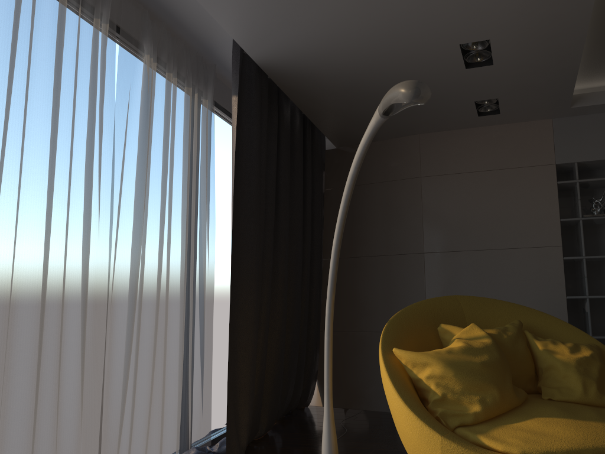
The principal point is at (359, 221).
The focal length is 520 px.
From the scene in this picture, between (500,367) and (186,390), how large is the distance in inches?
76.4

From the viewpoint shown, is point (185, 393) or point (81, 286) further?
point (185, 393)

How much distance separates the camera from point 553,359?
276 cm

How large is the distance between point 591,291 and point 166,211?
3528 mm

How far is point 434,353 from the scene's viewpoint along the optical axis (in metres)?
2.51

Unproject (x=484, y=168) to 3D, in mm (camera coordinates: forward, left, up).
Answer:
(4588, -1105, 468)

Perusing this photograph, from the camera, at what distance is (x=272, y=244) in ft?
12.4

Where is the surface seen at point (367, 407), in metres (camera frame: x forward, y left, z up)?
(4.71, -0.07, -1.68)

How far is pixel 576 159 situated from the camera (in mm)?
4363

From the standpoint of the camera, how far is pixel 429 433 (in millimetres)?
2163

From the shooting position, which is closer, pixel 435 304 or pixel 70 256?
pixel 70 256

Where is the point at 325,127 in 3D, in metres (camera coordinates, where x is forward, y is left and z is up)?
(4.58, 0.30, 0.83)

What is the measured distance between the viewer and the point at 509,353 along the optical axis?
2801 millimetres

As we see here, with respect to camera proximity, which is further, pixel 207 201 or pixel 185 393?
pixel 207 201

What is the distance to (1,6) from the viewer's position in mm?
2079

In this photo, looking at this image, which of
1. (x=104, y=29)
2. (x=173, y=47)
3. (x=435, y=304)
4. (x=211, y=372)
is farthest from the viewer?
(x=211, y=372)

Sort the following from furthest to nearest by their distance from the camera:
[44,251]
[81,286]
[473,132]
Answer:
[473,132]
[81,286]
[44,251]

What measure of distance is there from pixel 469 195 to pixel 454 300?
1.60 metres

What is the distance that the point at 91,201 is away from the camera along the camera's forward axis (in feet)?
8.06

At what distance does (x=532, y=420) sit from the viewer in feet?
7.67

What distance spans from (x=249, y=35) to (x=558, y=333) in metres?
2.55

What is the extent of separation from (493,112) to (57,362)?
3.56 meters

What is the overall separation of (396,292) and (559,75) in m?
2.25
